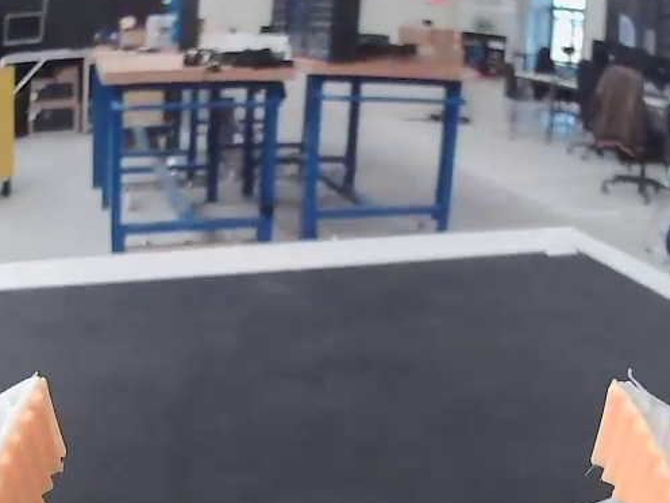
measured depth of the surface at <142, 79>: 3.03 m
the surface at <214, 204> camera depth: 4.36 m
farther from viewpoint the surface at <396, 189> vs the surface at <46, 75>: the surface at <46, 75>
